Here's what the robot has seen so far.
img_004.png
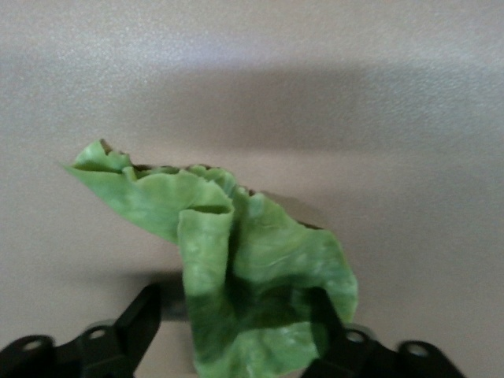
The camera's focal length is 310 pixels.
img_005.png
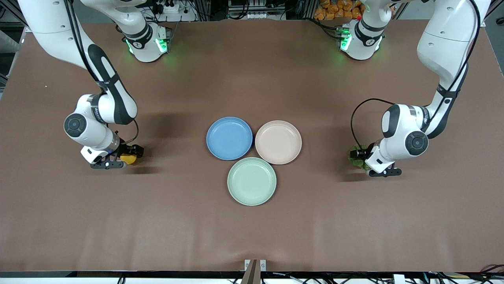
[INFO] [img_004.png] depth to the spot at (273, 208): 125 mm
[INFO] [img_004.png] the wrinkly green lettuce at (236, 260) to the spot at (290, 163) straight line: 47 mm
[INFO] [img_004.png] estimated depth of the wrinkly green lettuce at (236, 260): 129 mm
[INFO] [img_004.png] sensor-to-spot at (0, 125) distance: 121 mm
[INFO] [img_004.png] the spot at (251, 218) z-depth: 125 mm
